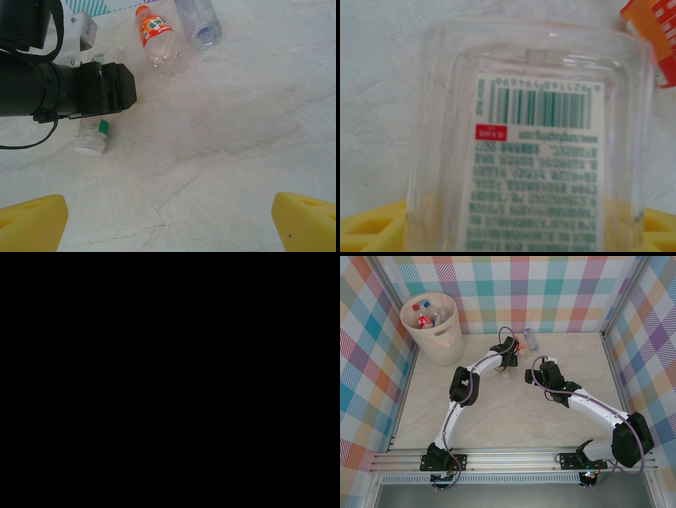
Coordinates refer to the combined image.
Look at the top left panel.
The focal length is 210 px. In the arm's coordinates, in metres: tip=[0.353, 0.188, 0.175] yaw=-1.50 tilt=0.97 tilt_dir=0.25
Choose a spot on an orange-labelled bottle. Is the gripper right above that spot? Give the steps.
Orange-labelled bottle: pixel (156, 37)
Going straight down, the gripper lands at: (205, 222)
Error right in the picture ~ -0.041 m
Error up in the picture ~ 0.244 m
Picture right, in the arm's axes = (cos(yaw), sin(yaw)) = (cos(-1.50), sin(-1.50)) = (0.071, -0.997)
Picture up, in the arm's axes = (-sin(yaw), cos(yaw)) = (0.997, 0.071)
Move = error right * picture right + error up * picture up = -0.041 * (0.071, -0.997) + 0.244 * (0.997, 0.071) = (0.240, 0.058) m
Target = tip + move = (0.353, 0.188) + (0.240, 0.058) = (0.593, 0.246) m
Length of the move = sqrt(0.240**2 + 0.058**2) = 0.247 m
Lined up (within 0.02 m)? 0.247 >= 0.02, so no
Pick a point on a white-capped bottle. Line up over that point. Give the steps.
White-capped bottle: pixel (91, 141)
Going straight down, the gripper lands at: (205, 222)
Error right in the picture ~ -0.135 m
Error up in the picture ~ 0.098 m
Picture right, in the arm's axes = (cos(yaw), sin(yaw)) = (cos(-1.50), sin(-1.50)) = (0.071, -0.997)
Picture up, in the arm's axes = (-sin(yaw), cos(yaw)) = (0.997, 0.071)
Move = error right * picture right + error up * picture up = -0.135 * (0.071, -0.997) + 0.098 * (0.997, 0.071) = (0.088, 0.142) m
Target = tip + move = (0.353, 0.188) + (0.088, 0.142) = (0.441, 0.330) m
Length of the move = sqrt(0.088**2 + 0.142**2) = 0.167 m
Lined up before moving (within 0.02 m)? 0.167 >= 0.02, so no
